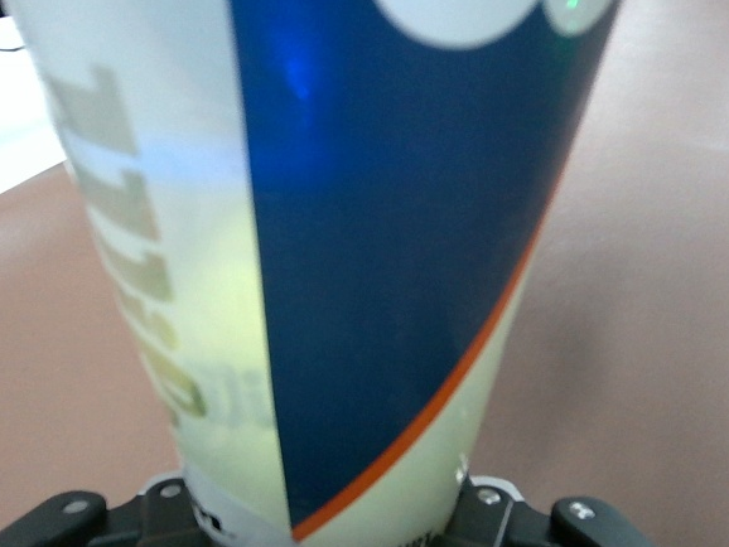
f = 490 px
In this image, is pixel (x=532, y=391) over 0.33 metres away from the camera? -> nope
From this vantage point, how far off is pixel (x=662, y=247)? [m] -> 0.307
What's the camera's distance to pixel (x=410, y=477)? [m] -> 0.086
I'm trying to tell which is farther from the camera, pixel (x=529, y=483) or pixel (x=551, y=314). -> pixel (x=551, y=314)
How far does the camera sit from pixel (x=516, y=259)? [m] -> 0.073
